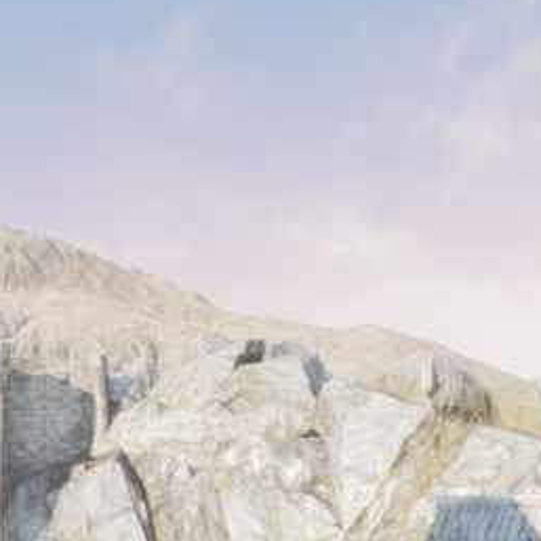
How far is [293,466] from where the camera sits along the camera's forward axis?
33603 millimetres

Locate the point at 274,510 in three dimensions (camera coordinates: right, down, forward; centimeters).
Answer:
(12, 1183, 3234)

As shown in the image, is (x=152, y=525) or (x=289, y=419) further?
(x=289, y=419)

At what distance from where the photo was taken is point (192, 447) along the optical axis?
37792 mm

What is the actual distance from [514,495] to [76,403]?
33.2m

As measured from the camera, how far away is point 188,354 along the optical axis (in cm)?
5171

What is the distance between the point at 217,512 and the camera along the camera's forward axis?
33569mm

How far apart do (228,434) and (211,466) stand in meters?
2.12

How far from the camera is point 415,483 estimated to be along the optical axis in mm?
31278

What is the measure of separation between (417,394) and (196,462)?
12841 millimetres

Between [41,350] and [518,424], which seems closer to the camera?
[518,424]

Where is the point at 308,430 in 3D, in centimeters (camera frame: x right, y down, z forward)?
(199, 903, 3720)

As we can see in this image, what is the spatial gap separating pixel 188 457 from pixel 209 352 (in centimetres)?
1054

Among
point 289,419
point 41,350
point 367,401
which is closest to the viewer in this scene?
point 367,401

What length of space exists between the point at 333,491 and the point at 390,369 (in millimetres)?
8183

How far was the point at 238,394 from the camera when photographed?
40.3 m

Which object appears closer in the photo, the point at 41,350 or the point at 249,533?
the point at 249,533

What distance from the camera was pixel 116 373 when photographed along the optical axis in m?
43.0

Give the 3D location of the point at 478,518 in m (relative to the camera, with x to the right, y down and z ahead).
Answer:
(3.09, 3.77, 10.11)

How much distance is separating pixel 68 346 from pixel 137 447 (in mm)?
37021

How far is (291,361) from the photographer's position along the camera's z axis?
43.6 m

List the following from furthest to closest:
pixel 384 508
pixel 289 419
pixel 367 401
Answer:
pixel 289 419 → pixel 367 401 → pixel 384 508

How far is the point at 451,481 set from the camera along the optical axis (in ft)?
100
